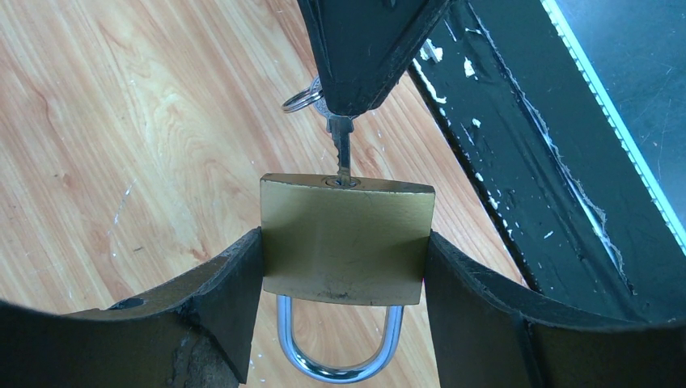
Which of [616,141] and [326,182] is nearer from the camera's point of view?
[326,182]

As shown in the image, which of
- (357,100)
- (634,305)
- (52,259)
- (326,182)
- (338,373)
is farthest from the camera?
(634,305)

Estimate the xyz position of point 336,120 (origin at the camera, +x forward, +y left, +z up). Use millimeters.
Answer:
(134, 5, 29)

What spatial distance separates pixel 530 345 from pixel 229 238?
0.230 meters

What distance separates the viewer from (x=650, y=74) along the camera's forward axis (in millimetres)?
283

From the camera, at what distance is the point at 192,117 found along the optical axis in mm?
259

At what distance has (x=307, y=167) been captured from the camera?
26.4cm

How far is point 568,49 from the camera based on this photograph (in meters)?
0.279

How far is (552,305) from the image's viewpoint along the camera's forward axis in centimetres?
7.7

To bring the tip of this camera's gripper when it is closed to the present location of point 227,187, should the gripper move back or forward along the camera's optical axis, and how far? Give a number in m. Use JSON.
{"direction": "forward", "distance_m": 0.110}

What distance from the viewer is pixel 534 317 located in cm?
6.6

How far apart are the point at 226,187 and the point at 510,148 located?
221 millimetres

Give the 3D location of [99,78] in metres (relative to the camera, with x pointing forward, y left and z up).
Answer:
(0.256, 0.185, 0.088)

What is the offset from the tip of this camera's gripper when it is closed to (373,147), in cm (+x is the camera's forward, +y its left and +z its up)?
(11.8, -2.0, 5.5)

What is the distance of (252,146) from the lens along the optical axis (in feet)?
0.858

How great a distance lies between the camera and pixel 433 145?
0.889ft

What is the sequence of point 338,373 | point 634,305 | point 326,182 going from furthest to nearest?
point 634,305
point 338,373
point 326,182

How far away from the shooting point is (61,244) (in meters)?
0.249

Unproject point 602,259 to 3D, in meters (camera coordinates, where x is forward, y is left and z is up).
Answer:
(0.274, -0.200, -0.050)

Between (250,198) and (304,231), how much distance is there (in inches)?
5.48

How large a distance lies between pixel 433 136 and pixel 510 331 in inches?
8.59

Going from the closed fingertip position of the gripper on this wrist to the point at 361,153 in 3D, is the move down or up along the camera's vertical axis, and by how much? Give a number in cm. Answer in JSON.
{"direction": "up", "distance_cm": 5.1}

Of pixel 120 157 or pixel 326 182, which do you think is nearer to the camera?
pixel 326 182

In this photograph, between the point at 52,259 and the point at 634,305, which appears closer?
the point at 52,259

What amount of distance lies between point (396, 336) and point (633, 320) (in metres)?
0.237

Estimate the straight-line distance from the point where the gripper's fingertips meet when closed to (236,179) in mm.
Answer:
141

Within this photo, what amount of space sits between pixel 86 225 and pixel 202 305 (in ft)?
0.769
